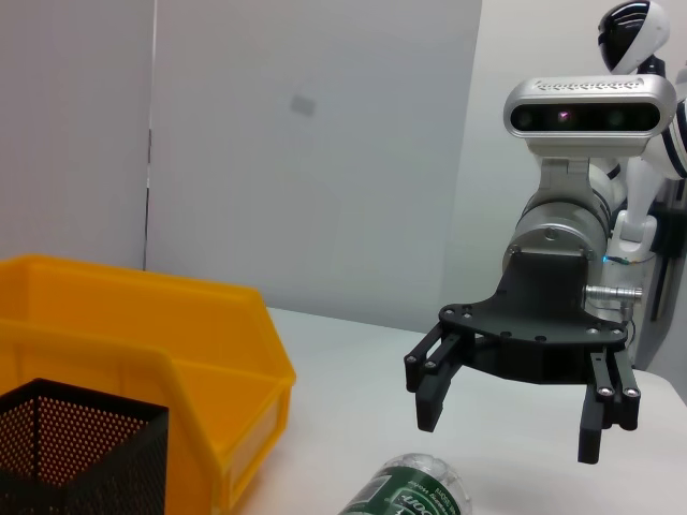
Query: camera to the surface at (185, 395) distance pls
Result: 32.4 centimetres
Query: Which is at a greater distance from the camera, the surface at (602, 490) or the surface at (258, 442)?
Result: the surface at (602, 490)
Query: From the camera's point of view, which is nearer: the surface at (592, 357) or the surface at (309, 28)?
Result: the surface at (592, 357)
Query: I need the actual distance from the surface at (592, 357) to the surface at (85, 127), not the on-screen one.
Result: 53.4 centimetres
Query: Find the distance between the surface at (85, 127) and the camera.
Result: 65.7 centimetres
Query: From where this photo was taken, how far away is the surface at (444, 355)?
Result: 34.6 centimetres
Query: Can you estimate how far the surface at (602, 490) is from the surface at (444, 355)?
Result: 21.8 centimetres
